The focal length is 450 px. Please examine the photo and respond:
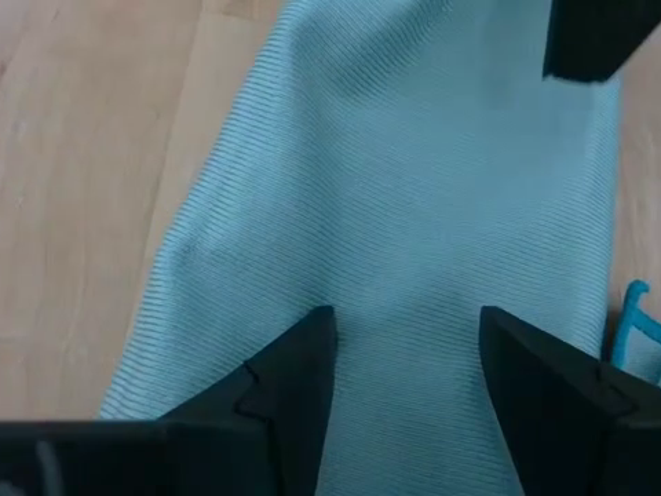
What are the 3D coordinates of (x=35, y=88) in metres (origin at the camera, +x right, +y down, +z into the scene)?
(-0.076, -0.041, 0.121)

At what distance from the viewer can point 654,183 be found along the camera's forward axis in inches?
5.08

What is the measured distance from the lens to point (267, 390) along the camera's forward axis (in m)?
0.066

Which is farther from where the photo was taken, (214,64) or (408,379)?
(214,64)

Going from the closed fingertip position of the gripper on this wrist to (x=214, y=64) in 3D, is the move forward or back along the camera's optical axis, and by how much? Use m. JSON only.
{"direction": "forward", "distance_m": 0.020}

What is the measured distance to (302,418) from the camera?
7.4 centimetres

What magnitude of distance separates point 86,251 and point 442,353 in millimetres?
89

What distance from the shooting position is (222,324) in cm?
10.5

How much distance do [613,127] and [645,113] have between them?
0.027m

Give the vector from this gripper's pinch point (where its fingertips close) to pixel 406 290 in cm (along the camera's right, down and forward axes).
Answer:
(0.0, -0.9, 0.4)

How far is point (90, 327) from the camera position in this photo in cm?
10.6

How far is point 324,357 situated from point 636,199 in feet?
0.353

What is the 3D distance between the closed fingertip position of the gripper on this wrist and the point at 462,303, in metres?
0.016

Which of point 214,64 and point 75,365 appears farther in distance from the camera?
point 214,64

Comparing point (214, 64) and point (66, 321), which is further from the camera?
point (214, 64)

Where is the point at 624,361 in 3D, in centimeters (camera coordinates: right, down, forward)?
(7.8, 3.0, 11.1)

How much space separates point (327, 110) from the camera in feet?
0.395

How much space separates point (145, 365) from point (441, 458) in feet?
0.230

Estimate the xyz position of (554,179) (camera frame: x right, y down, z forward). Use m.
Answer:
(0.062, -0.019, 0.118)

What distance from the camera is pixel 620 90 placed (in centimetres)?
13.8

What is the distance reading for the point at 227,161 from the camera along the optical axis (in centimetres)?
11.2

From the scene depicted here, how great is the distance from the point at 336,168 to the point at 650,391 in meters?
0.084

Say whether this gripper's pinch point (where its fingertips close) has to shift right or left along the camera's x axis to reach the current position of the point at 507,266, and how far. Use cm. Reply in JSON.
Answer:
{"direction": "right", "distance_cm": 2.7}

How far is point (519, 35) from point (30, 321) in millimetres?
147

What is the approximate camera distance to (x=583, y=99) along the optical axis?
12.2 centimetres
